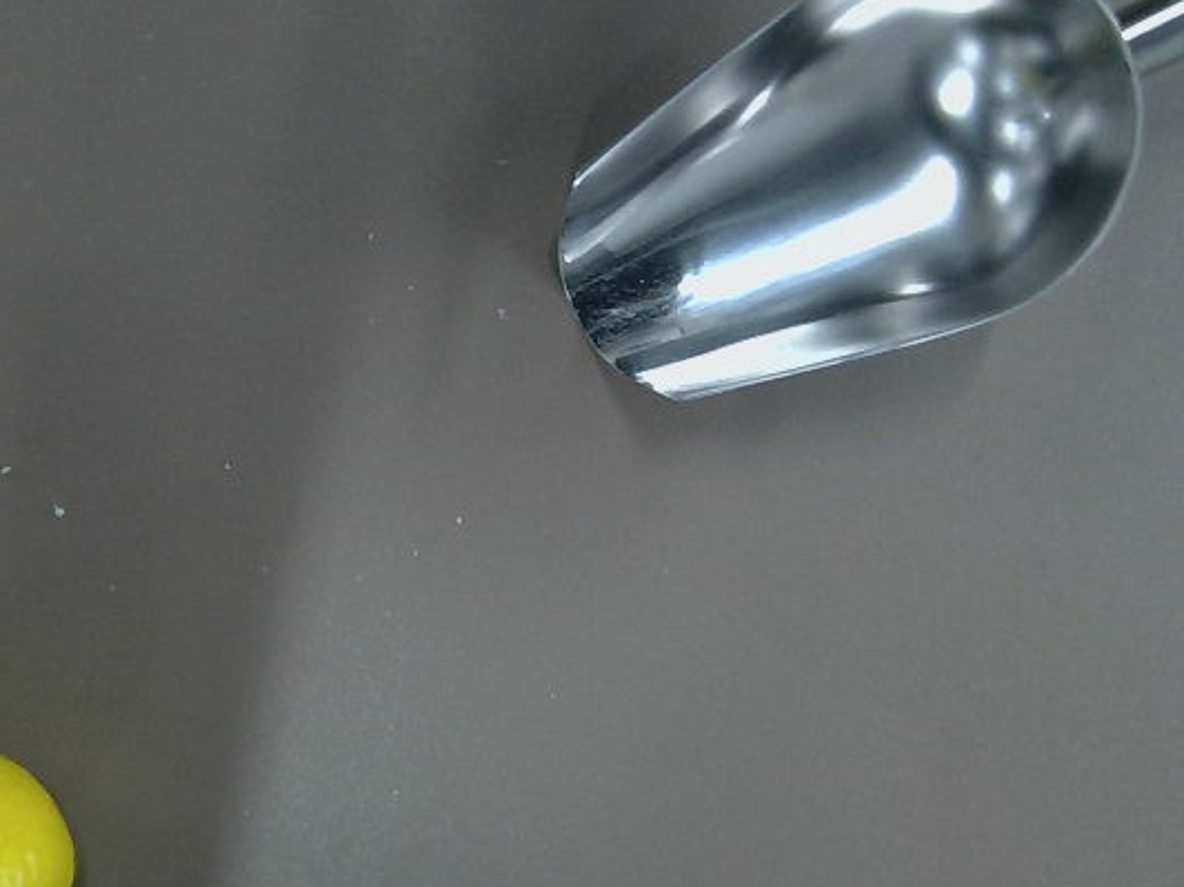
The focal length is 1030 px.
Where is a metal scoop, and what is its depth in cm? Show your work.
Pixel: (909, 154)
Opposite edges: (790, 12), (986, 319)
Size in the image = √((986 - 790)² + (319 - 12)²) = 364 px
True size ≈ 9.6 cm
Distance from the camera = focal length × true size / size in the image = 1030 × 9.6 / 364 = 27.2 cm
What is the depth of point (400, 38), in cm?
29.3
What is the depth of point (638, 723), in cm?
31.6
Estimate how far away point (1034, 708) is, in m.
0.318
